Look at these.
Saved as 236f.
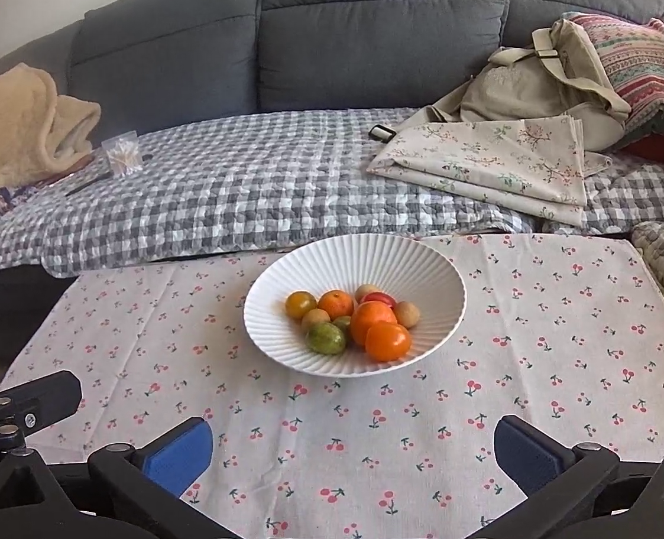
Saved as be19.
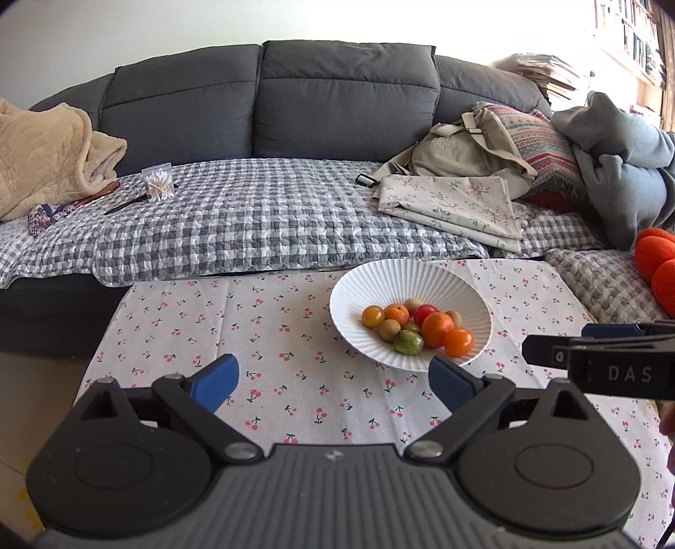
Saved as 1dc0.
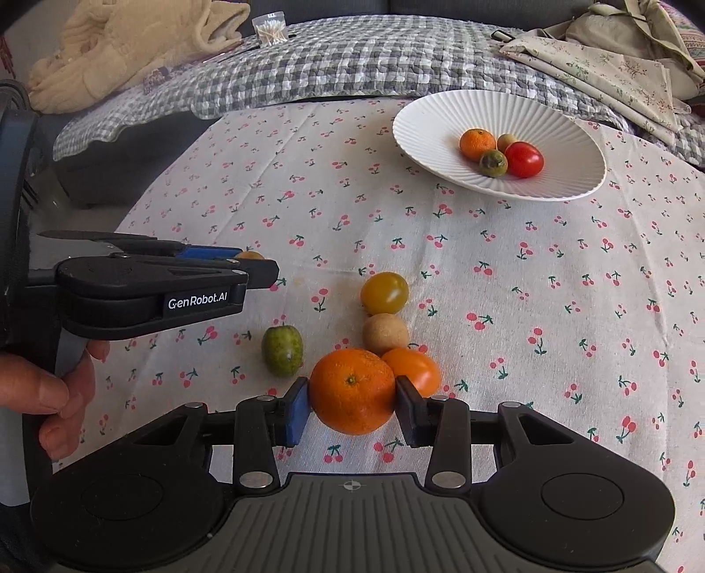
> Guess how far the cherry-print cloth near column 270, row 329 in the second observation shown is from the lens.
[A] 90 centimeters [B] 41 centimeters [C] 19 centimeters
B
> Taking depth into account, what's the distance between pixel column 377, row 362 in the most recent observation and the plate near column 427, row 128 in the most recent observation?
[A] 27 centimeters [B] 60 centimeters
A
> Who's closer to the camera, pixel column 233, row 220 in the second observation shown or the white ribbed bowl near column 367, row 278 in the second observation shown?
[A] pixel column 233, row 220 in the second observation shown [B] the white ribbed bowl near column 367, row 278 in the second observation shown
B
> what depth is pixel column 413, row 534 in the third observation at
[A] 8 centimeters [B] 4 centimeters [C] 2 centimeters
B
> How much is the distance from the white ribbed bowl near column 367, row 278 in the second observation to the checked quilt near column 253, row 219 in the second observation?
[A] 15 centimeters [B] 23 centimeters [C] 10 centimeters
B
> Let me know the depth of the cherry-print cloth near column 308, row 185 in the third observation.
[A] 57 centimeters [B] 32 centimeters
B
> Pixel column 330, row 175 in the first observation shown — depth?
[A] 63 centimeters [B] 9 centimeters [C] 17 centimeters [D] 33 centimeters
A
